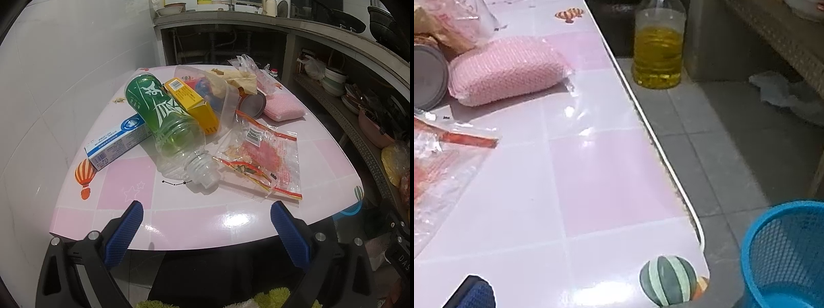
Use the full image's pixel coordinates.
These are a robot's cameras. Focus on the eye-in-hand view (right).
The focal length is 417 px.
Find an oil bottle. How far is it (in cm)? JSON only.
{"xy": [659, 41], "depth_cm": 117.3}
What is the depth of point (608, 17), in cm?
128.1
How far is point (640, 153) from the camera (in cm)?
29.0
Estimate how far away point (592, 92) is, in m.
0.351
